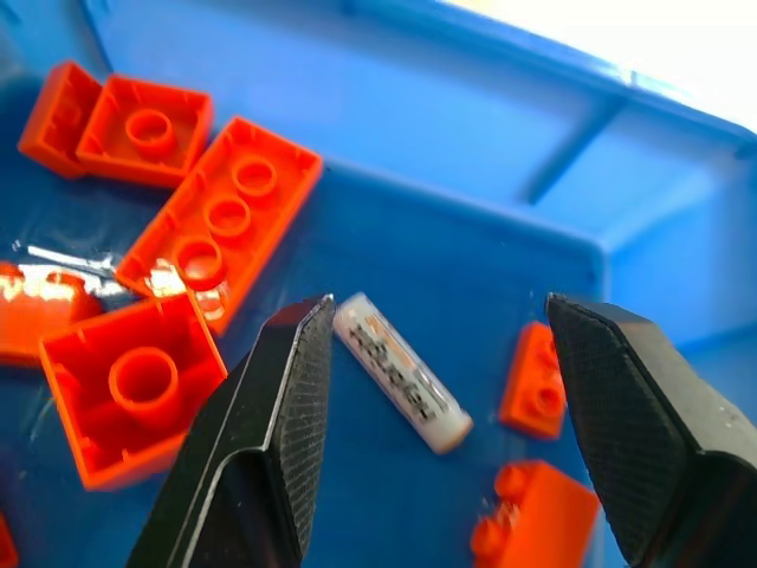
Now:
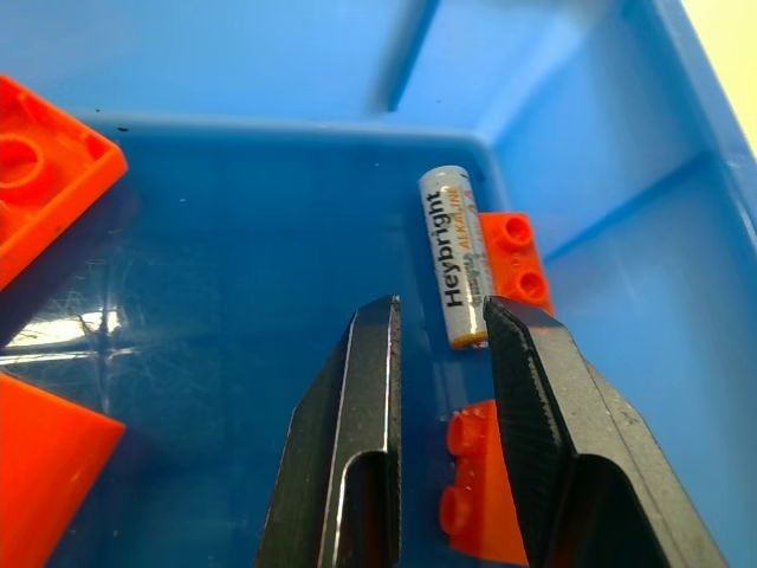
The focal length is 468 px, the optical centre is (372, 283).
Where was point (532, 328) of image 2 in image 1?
on the gripper
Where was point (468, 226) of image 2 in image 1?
hidden
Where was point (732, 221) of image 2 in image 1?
out of view
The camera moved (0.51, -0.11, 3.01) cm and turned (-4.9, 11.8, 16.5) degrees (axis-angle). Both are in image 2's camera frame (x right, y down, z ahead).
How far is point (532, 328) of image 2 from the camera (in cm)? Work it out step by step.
Same point in image 1: it moves with the camera, so can't triangulate
Depth by eye ~ 7.6 cm
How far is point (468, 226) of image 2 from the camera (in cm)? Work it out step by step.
Same point in image 1: hidden, so can't triangulate
Depth by eye ~ 12.9 cm
